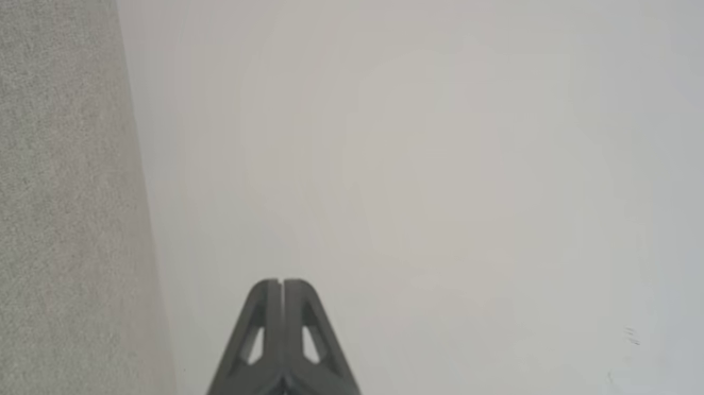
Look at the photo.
Check: the point at (398,74) nearer than 100 cm to camera? Reply YES or NO.
Answer: YES
What distance is the point at (591,168) from the camera at?
Answer: 66.8 cm
Estimate the real-world distance between the point at (415,268) and the point at (591,168).
Answer: 25.0 cm
Figure out whether the point at (409,364) or the point at (72,355) is nearer the camera.
Answer: the point at (72,355)
